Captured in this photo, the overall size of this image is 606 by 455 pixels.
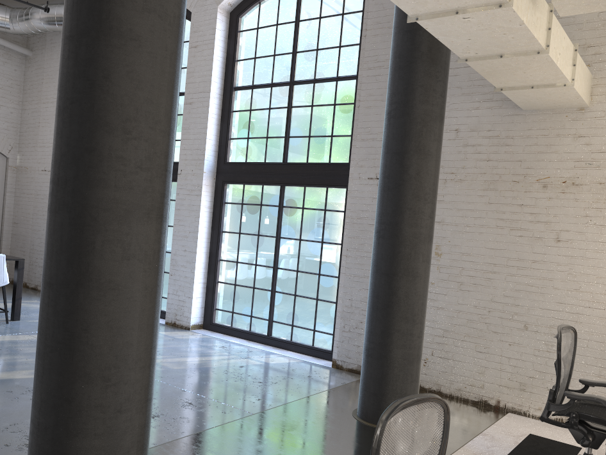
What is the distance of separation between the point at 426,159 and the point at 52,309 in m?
3.41

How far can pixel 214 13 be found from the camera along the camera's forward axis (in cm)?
832

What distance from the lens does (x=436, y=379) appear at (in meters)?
6.08

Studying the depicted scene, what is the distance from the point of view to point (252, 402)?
521cm

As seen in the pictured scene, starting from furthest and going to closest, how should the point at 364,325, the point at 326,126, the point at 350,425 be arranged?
the point at 326,126
the point at 364,325
the point at 350,425

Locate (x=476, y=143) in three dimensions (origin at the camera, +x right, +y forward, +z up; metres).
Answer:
(1.81, 5.97, 0.88)

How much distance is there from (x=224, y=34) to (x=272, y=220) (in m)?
2.90

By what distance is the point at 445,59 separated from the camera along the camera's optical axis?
16.2 feet

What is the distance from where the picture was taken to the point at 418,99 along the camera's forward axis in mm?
4862

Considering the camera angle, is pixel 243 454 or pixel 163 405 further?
pixel 163 405

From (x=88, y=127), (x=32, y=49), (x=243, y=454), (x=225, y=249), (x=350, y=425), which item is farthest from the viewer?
(x=32, y=49)

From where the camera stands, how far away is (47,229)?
2458 mm

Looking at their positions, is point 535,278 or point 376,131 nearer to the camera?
point 535,278

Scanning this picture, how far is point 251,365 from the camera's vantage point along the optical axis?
6.56m

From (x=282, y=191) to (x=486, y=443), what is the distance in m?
4.24

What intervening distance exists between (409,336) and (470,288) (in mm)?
1371

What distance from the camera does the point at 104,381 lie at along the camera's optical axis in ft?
7.78

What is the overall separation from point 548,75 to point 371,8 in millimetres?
2902

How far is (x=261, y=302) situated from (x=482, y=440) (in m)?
3.88

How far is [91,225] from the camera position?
2.35m

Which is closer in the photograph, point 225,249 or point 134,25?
point 134,25

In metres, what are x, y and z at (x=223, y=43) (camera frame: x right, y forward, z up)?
(-1.17, 8.43, 2.72)

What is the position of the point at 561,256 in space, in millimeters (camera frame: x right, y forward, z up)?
(2458, 5433, -272)
